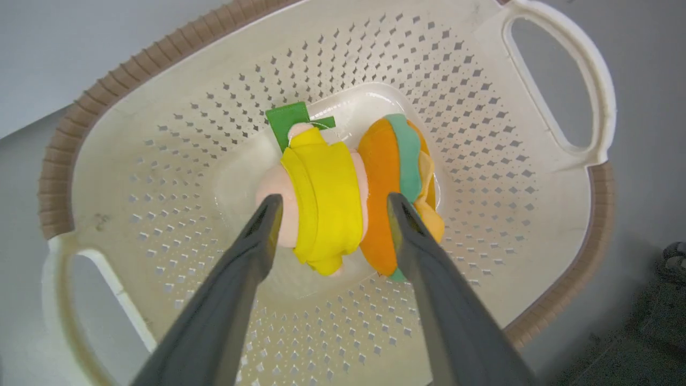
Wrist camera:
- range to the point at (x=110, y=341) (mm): 268
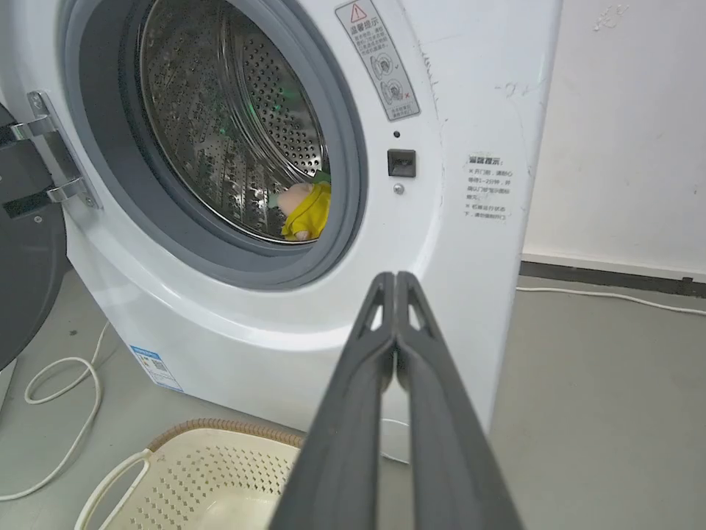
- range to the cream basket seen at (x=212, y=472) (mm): 532
